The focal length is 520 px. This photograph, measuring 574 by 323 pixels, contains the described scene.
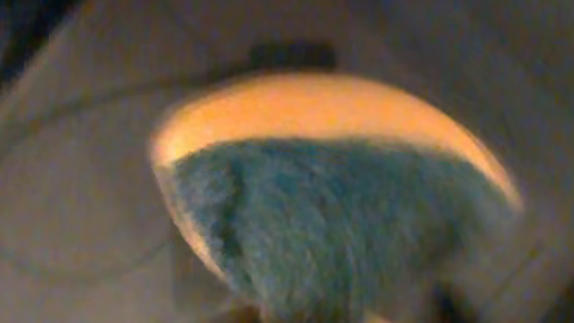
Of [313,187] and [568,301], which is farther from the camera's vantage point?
[568,301]

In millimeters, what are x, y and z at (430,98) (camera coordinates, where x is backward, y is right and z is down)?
(-133, 39, -17)

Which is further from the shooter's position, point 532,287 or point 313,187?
point 532,287

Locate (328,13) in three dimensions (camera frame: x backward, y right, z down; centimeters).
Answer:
(-13.0, 1.1, -3.8)

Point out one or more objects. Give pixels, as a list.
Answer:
- yellow-green sponge (320, 206)

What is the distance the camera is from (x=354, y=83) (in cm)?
12.8

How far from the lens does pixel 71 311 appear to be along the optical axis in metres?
0.141

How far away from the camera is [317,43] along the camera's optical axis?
0.131 m

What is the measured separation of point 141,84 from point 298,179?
0.158 feet

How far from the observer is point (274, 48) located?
13.1 centimetres

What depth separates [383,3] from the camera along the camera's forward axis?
0.129 metres

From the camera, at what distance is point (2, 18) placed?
12.0cm

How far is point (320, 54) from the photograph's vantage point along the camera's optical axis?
131 mm

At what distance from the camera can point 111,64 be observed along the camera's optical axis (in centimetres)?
13.1

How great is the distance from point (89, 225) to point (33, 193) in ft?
0.050
